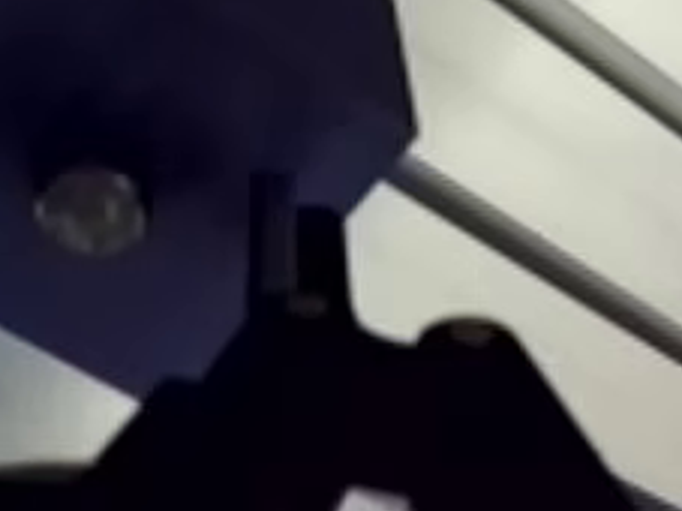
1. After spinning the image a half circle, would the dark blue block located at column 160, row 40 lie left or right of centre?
right
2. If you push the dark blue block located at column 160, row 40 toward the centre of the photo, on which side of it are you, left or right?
left
